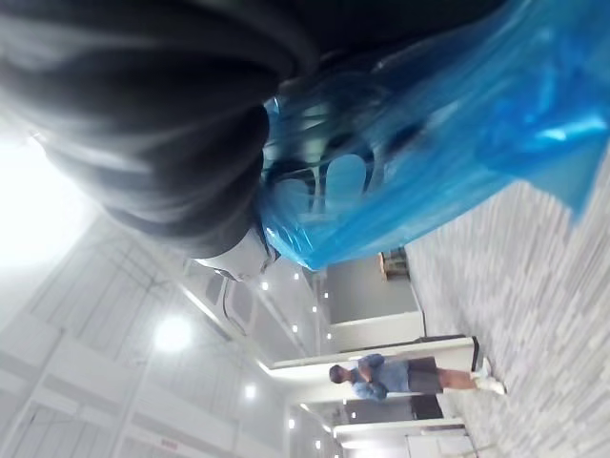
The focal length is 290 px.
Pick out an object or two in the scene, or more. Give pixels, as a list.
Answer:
- person (400,375)

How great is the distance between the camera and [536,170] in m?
0.10

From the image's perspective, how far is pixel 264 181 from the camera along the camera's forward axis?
8.6cm

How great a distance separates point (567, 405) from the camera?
5.146 feet

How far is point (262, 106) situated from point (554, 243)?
1775 millimetres

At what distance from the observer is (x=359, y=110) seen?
76 mm

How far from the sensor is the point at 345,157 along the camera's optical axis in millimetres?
82

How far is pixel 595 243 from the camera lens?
111.0 cm

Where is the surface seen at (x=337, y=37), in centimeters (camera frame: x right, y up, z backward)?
(1.7, 8.9, -12.9)

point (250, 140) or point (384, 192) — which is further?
point (384, 192)

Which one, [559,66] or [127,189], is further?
[559,66]

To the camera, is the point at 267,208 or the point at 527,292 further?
the point at 527,292

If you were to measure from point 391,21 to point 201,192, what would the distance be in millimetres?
63

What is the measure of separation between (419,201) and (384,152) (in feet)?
0.08

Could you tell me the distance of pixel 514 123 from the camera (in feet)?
0.30

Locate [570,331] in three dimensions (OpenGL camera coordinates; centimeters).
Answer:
(131.7, -45.7, -139.5)

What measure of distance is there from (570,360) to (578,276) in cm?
51.8

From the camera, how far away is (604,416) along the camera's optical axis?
1253 millimetres
